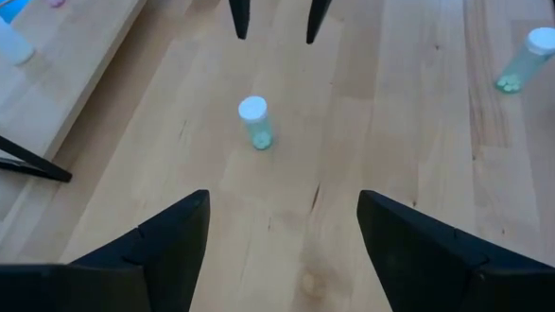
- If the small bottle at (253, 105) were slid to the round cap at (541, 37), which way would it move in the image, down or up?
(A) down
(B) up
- (B) up
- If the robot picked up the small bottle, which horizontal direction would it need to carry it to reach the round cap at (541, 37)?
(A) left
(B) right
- (B) right
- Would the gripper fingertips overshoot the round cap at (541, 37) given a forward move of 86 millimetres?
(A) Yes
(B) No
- (B) No
